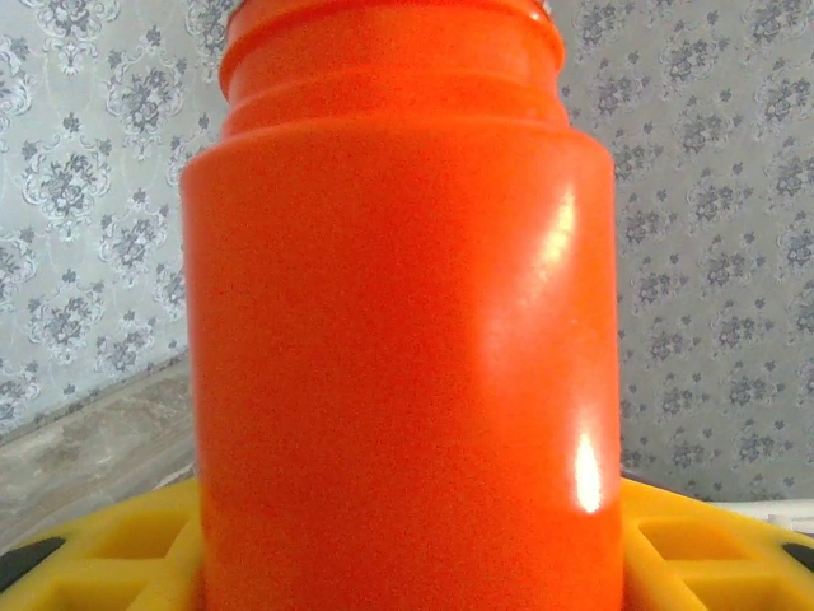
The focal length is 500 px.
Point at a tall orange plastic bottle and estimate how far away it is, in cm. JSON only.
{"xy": [407, 318], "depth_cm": 4.8}
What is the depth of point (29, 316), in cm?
39.8
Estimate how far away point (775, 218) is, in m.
0.600
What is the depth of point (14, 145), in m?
0.327
